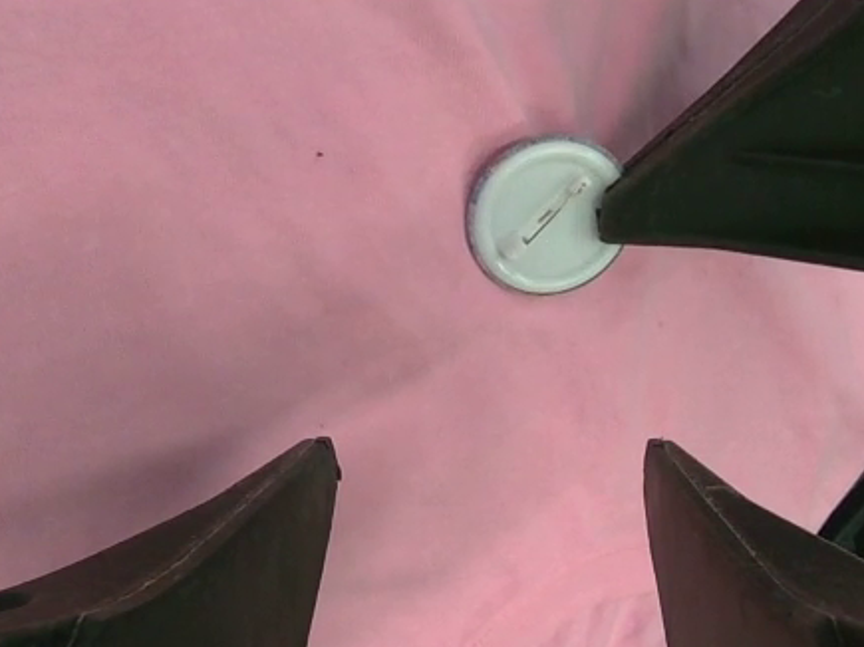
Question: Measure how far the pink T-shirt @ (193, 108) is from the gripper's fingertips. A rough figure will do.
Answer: It measures 9 centimetres.

